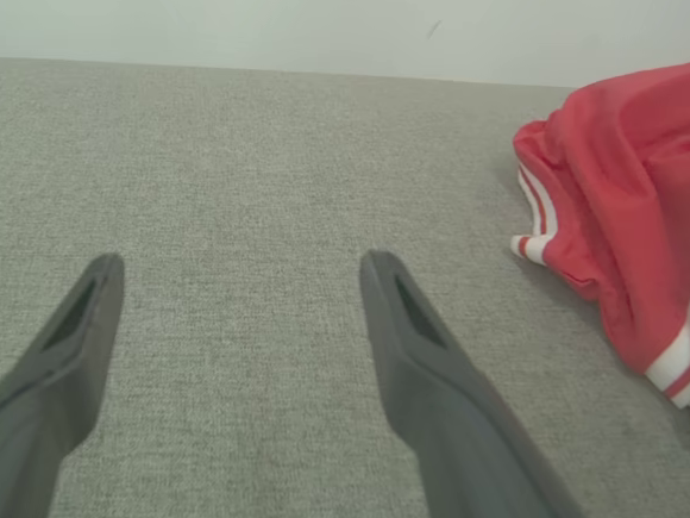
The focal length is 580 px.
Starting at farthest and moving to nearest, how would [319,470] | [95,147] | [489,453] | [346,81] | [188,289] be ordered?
[346,81] → [95,147] → [188,289] → [319,470] → [489,453]

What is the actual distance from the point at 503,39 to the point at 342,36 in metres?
0.178

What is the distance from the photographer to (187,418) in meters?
0.181

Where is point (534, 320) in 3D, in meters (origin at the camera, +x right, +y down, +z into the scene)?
(0.074, 0.025, 0.246)

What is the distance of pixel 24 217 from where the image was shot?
23.3 centimetres

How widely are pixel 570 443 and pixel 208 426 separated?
4.78 inches

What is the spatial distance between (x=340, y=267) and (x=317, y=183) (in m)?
0.062

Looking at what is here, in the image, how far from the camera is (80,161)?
0.901 feet

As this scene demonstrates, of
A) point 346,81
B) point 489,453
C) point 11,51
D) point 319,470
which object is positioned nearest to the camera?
point 489,453

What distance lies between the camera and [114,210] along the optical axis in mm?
246

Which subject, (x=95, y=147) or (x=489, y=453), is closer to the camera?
(x=489, y=453)

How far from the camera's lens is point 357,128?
0.353 metres

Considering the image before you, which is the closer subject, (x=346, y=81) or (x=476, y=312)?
(x=476, y=312)

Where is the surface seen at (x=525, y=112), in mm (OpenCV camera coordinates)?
(122, -102, 424)

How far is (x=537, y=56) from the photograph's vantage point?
0.673 metres

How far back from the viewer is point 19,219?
0.232 metres

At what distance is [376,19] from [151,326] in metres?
0.501

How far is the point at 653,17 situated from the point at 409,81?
380 millimetres

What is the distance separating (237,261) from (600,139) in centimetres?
16.7

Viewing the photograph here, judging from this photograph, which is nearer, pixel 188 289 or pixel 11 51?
pixel 188 289

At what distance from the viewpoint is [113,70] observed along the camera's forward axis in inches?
15.44

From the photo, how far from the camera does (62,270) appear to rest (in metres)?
0.213

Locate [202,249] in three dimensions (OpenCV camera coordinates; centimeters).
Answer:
(-6.0, -0.4, 23.7)
